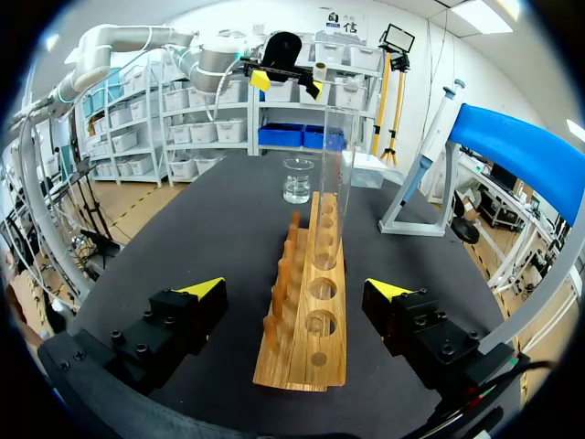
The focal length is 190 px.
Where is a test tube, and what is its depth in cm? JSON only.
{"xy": [340, 139], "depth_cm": 10.5}
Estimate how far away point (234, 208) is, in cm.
38.6
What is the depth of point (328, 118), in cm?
10.2
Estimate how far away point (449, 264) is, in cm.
26.3
